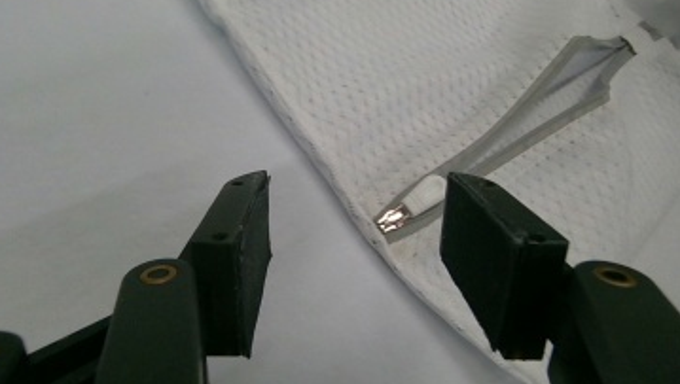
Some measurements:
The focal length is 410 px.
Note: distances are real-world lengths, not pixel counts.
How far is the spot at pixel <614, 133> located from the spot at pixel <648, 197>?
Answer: around 38 mm
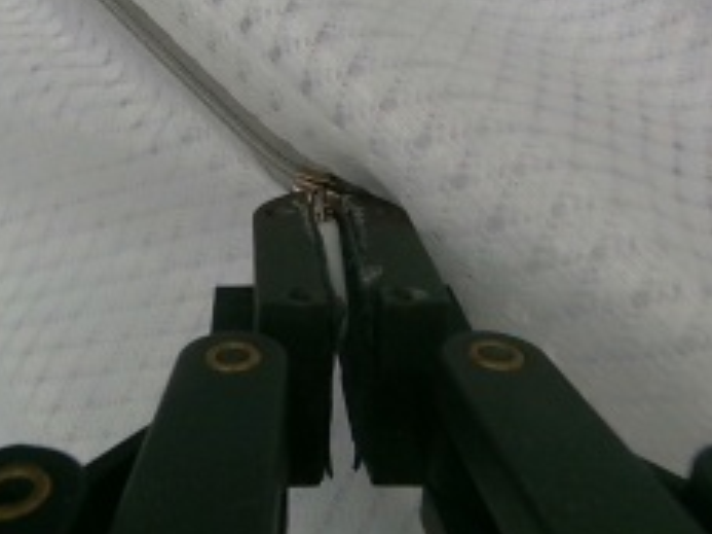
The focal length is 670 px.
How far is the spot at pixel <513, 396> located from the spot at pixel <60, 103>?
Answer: around 117 mm
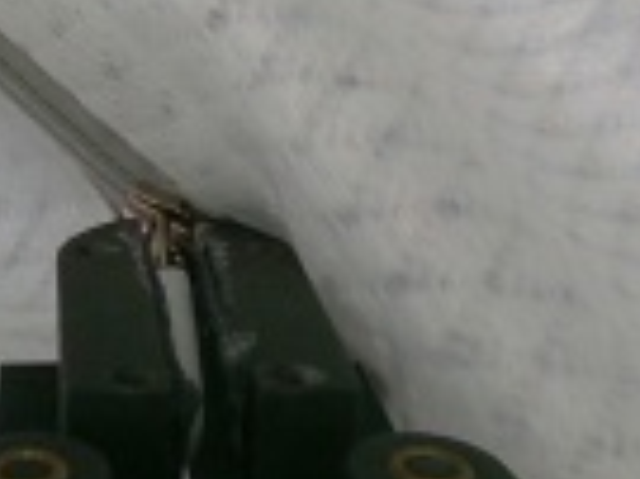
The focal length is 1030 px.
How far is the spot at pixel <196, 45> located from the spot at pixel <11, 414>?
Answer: around 38 mm
